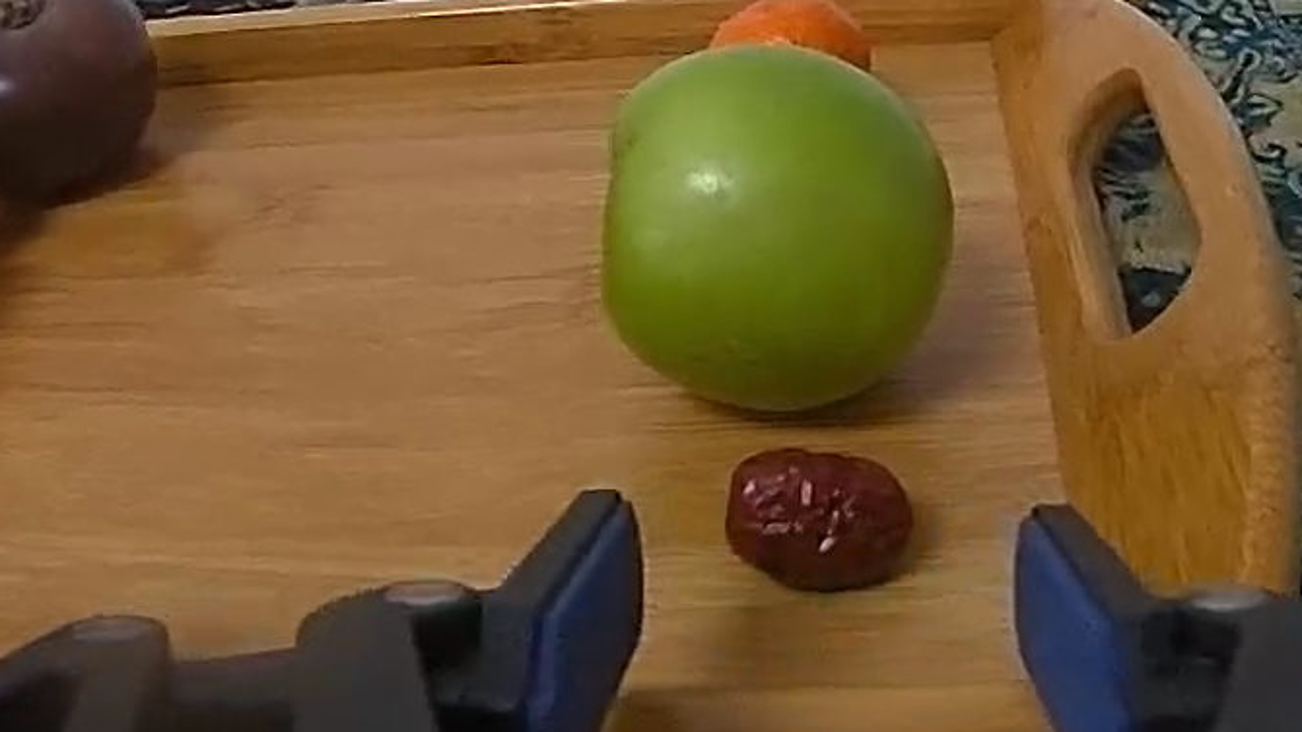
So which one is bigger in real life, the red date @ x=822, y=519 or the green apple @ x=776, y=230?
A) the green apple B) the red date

A) the green apple

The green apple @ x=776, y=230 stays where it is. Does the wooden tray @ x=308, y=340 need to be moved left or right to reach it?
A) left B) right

B) right

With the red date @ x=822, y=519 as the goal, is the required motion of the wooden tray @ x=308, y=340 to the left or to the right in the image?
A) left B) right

B) right

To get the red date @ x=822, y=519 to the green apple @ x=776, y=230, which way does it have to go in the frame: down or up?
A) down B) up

B) up

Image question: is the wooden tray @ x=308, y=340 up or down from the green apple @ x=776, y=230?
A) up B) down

B) down

